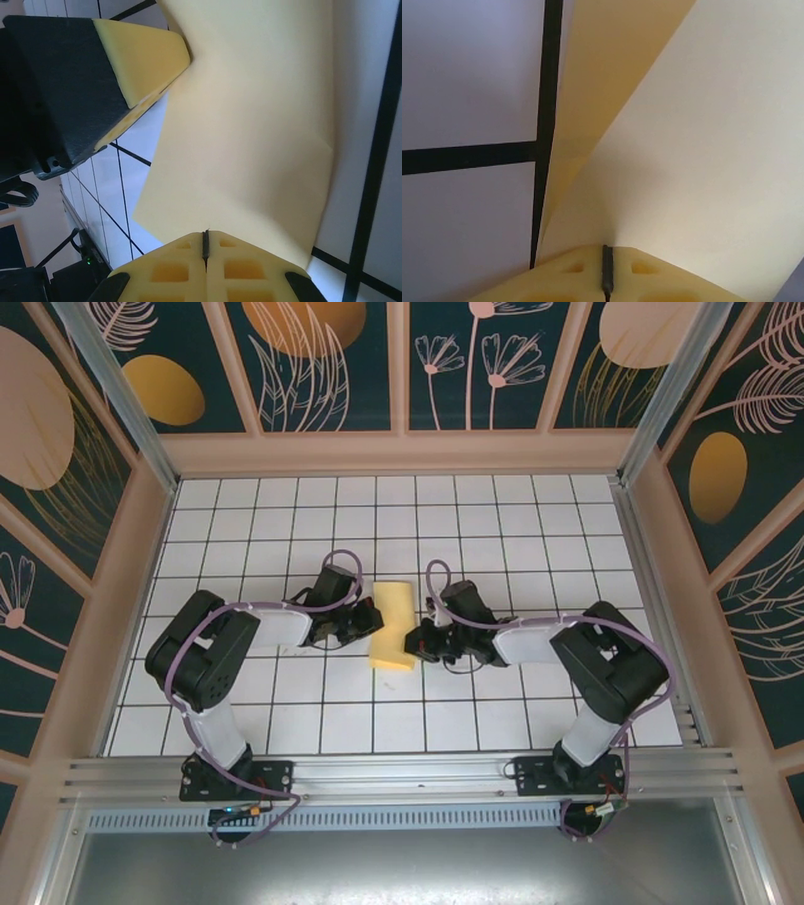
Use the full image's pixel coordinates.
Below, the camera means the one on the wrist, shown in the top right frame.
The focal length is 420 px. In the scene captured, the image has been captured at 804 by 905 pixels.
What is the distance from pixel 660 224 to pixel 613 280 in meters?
0.03

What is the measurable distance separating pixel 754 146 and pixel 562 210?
59 millimetres

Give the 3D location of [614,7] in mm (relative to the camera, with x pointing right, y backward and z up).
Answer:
(2, -85, 30)

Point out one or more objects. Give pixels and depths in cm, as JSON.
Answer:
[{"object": "sheet", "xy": [741, 123], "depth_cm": 10.8}]

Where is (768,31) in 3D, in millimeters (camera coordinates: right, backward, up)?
(42, -102, 30)

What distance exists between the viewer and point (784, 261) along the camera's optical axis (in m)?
0.16

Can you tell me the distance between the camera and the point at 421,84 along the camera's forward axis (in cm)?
6.5

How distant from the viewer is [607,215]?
0.09 meters

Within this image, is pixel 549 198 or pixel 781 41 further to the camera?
pixel 781 41

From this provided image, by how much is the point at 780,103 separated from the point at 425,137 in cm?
9.2

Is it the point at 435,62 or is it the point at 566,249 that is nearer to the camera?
the point at 435,62

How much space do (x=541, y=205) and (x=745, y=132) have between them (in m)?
0.06

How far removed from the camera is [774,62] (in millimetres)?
107

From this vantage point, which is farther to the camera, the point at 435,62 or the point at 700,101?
the point at 700,101

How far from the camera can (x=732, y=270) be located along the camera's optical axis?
134mm

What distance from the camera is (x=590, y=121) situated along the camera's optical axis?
87mm

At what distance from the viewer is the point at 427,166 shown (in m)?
0.07

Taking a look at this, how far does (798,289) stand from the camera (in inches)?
6.89
